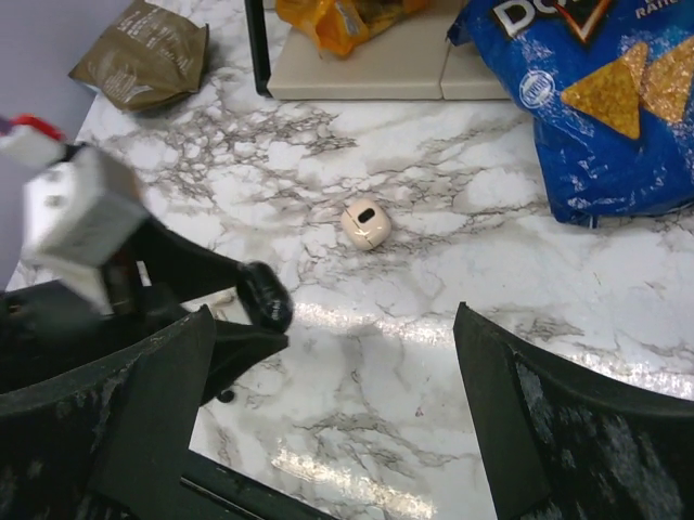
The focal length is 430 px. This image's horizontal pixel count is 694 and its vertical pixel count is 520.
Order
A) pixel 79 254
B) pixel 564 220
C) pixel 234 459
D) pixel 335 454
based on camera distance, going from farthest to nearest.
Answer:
pixel 234 459
pixel 335 454
pixel 564 220
pixel 79 254

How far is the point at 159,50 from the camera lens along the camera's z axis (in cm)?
66.3

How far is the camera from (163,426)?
0.109m

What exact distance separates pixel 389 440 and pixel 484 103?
0.355 metres

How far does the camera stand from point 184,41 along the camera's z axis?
65.8 centimetres

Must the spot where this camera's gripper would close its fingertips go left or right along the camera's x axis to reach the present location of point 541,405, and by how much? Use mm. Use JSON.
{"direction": "right", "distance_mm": 43}

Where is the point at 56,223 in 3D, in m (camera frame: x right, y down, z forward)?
(-0.122, -0.016, 0.176)

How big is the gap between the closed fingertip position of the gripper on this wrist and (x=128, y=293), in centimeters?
12.6

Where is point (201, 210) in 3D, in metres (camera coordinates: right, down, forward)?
(-0.197, -0.068, 0.563)

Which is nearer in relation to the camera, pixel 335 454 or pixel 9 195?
pixel 335 454

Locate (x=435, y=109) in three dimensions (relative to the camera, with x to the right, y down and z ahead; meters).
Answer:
(0.095, -0.170, 0.474)

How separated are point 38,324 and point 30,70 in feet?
2.278

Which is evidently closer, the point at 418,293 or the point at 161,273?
the point at 161,273

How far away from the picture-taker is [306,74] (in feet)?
1.736

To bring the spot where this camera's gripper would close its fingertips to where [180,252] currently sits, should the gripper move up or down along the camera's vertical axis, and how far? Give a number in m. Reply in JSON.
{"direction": "up", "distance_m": 0.026}

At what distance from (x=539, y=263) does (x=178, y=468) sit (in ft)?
1.134

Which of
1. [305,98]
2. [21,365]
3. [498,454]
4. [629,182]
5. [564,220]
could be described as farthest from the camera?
[305,98]

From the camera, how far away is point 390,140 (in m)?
0.484

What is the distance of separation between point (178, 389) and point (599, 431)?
4.00 inches

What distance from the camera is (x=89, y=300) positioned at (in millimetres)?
229

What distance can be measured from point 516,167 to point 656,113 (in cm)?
11.9

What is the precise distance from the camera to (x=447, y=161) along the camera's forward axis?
447 millimetres

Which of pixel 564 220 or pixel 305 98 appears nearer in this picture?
pixel 564 220

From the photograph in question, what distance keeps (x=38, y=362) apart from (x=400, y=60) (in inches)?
17.41

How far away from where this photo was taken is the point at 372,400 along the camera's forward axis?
39.8 centimetres

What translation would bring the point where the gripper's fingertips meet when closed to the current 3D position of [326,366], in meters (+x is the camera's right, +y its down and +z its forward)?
(-0.017, 0.085, 0.277)

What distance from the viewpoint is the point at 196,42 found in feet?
2.083
